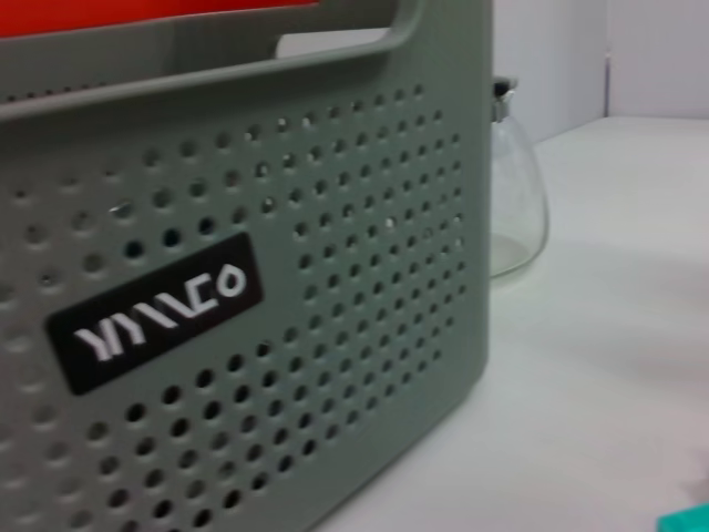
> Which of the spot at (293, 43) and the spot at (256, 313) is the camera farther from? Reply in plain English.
I'd go with the spot at (293, 43).
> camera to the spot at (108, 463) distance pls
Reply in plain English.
Maybe 17.1 cm.
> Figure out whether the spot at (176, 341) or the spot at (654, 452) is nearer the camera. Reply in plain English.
The spot at (176, 341) is nearer.
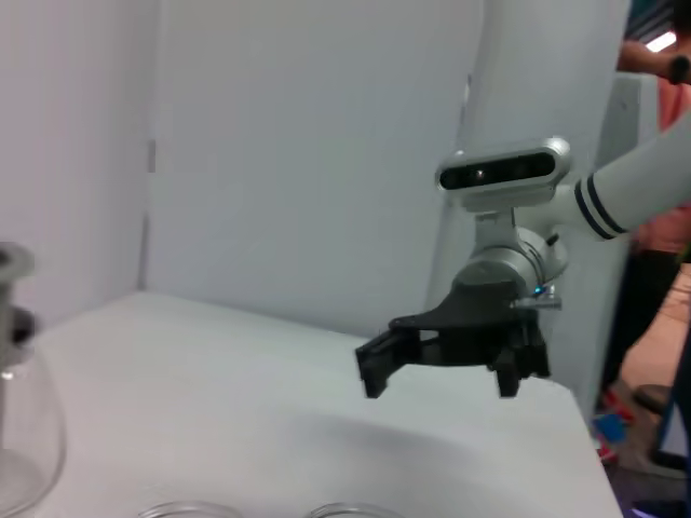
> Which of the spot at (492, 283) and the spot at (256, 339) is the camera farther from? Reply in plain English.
I'd go with the spot at (256, 339).
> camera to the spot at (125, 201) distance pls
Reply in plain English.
Maybe 86.3 cm.
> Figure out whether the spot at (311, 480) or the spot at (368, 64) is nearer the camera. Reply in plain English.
The spot at (311, 480) is nearer.
